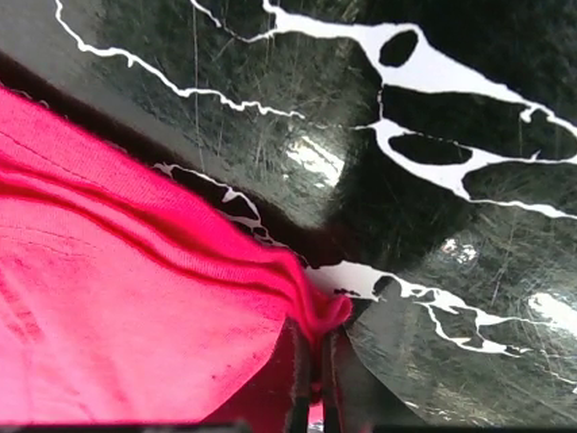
the point at <318, 303> camera range (millimeters): 136
camera depth of the point at <77, 131> (millimeters): 119
farther from lens, the point at <461, 325> or the point at <16, 29>: point at <461, 325>
deeper of the point at <329, 179> and the point at <520, 375>: point at <520, 375>
the point at <535, 330> distance to camera (millimeters): 121
3D dist the point at <77, 131> to the point at <535, 330> (millimeters): 114
